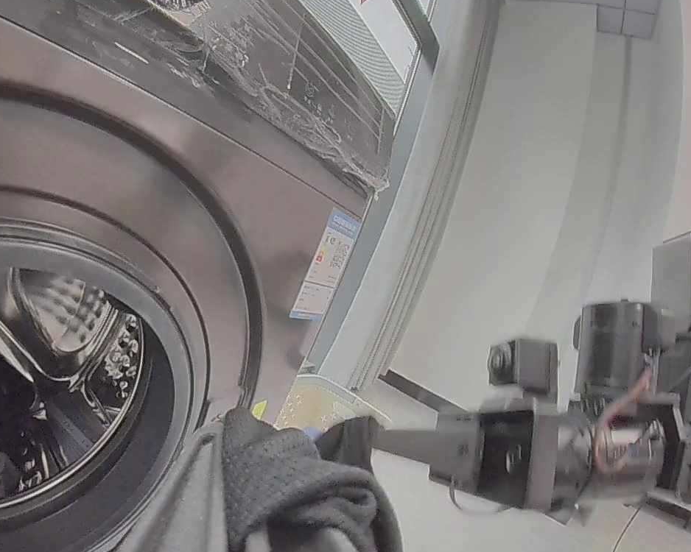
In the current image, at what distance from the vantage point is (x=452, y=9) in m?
1.929

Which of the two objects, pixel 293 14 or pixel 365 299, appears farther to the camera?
pixel 365 299

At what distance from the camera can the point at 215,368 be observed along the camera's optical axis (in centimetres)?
31.0

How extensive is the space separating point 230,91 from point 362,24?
1678 mm

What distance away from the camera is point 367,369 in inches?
84.89

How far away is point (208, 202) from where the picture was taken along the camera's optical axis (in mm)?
230

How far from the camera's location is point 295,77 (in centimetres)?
24.1

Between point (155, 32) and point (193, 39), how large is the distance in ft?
0.072

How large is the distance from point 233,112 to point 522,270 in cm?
234.1

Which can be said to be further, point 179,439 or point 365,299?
point 365,299

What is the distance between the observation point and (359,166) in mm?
337

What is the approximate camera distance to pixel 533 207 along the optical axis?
89.36 inches

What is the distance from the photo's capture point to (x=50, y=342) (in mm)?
437

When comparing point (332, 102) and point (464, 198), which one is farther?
point (464, 198)

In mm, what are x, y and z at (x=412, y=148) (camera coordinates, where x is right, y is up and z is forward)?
(371, 651, 1976)

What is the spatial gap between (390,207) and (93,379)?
1679 millimetres

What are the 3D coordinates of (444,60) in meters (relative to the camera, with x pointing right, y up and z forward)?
(0.599, 1.140, 1.943)

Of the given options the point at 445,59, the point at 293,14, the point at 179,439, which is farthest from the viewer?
the point at 445,59

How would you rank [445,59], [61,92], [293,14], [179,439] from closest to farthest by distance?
[61,92] → [293,14] → [179,439] → [445,59]

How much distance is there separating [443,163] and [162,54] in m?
2.074

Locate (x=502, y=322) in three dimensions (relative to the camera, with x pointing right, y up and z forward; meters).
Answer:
(0.928, -0.281, 2.293)

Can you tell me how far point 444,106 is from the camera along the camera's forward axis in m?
1.936

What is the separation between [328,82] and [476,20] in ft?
7.765
